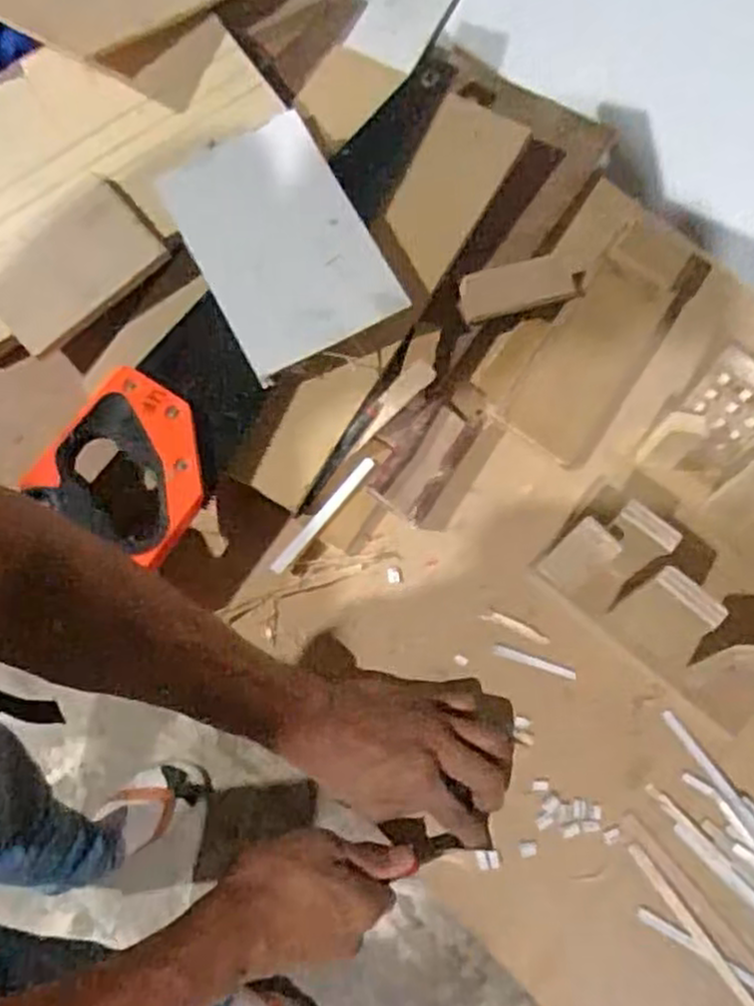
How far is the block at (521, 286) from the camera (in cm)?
61.0
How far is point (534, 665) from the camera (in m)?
0.55
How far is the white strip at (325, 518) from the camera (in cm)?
56.7
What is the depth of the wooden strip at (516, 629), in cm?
55.5
